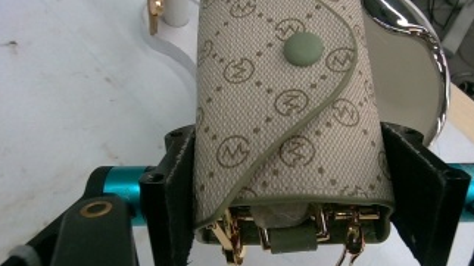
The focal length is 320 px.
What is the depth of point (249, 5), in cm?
10.3
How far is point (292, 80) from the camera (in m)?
0.093
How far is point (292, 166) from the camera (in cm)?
8.6
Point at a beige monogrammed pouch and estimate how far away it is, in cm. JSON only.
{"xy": [289, 149], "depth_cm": 8.7}
